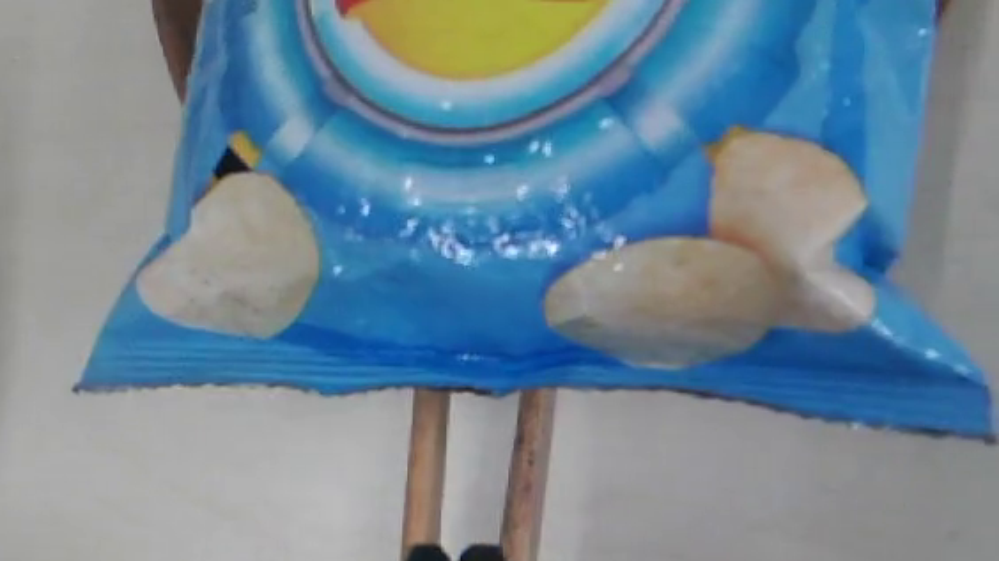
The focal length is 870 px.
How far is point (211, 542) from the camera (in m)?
0.19
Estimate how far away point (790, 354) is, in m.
0.11
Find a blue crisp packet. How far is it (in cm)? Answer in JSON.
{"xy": [496, 195], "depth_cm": 11.3}
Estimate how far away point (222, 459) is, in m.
0.19
